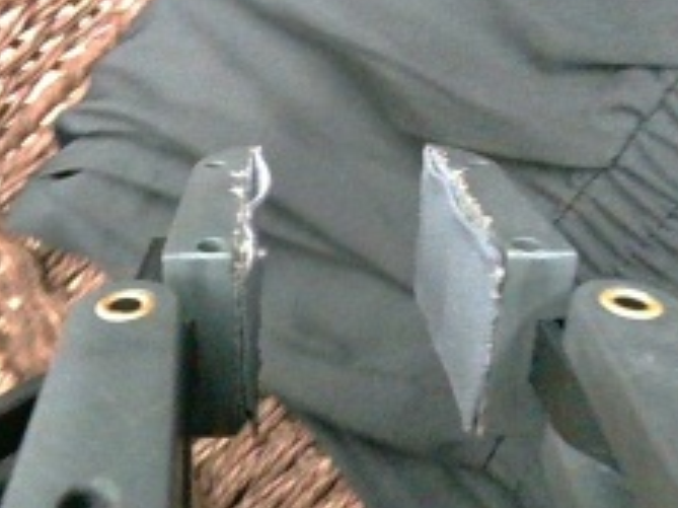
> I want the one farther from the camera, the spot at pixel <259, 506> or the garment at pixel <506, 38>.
The spot at pixel <259, 506>
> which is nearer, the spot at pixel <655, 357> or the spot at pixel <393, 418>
The spot at pixel <655, 357>
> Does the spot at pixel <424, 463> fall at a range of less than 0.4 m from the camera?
Yes
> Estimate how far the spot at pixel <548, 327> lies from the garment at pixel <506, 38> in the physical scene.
0.096 m
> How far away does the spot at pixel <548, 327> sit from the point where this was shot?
0.084 m
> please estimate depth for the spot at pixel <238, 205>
0.092 m
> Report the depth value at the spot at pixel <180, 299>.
0.078 m
